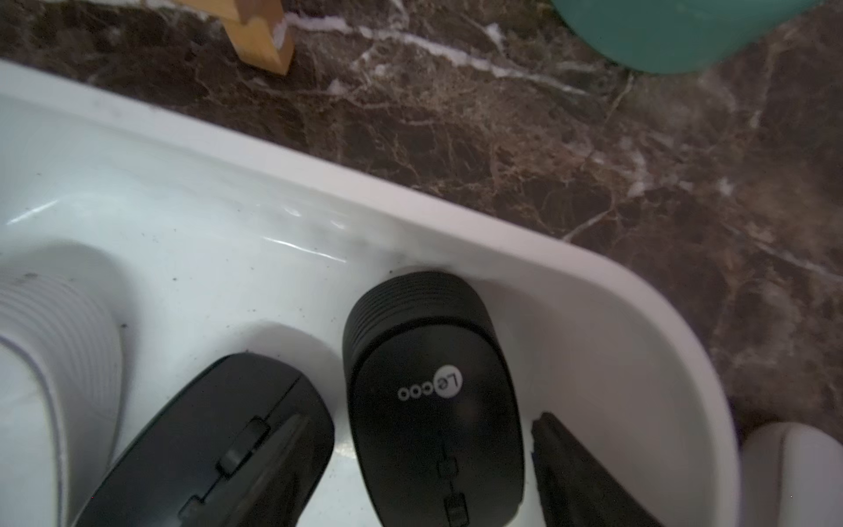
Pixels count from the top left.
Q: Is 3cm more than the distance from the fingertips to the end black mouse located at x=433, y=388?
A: yep
